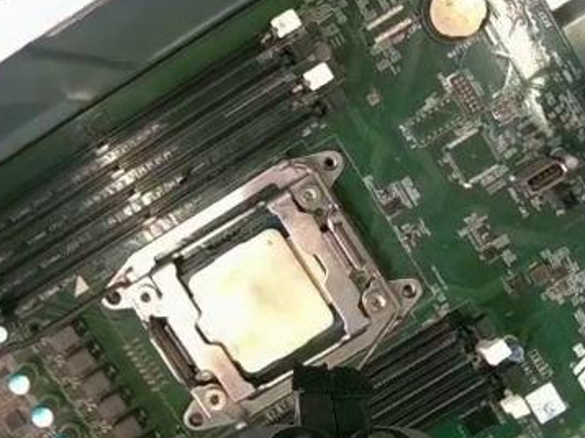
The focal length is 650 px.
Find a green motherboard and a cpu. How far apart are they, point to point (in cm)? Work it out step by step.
Green motherboard: pixel (490, 156), depth ≈ 24.0 cm
Cpu: pixel (256, 301), depth ≈ 23.6 cm
Offset in the image plane ≈ 10.1 cm
Depth offset = 24.0 - 23.6 = 0.4 cm
Straight-line distance = sqrt(offset in the image plane^2 + depth offset^2) = sqrt(10.1^2 + 0.4^2) = 10.1 cm
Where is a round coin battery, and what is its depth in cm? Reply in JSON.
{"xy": [456, 5], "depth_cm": 22.9}
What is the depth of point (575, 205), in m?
0.238
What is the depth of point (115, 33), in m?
0.161
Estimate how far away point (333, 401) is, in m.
0.130
